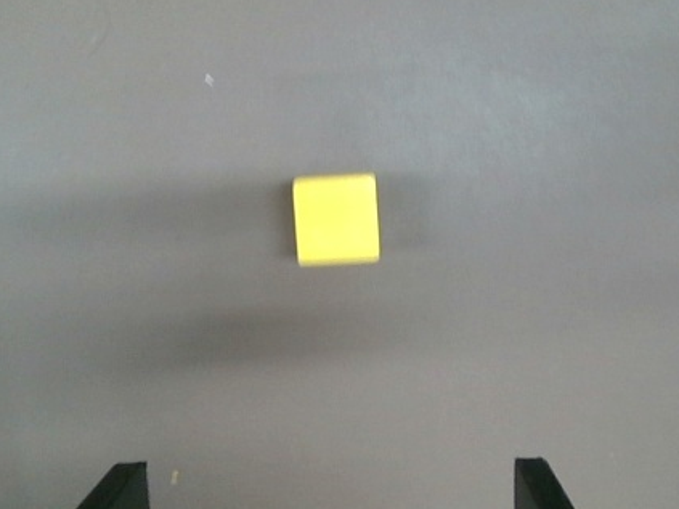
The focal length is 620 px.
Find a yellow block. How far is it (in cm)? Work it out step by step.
Location: (334, 206)
Opposite edges: (333, 176), (339, 264)
Span in pixels = sqrt((339 - 333)^2 + (264 - 176)^2) = 88 px
Physical span ≈ 5.3 cm
Distance = focal length * physical span / span in pixels = 620 * 5.3 / 88 = 37.3 cm
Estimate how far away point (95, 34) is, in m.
0.397
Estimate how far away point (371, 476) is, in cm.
44.5
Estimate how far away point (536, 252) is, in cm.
42.4
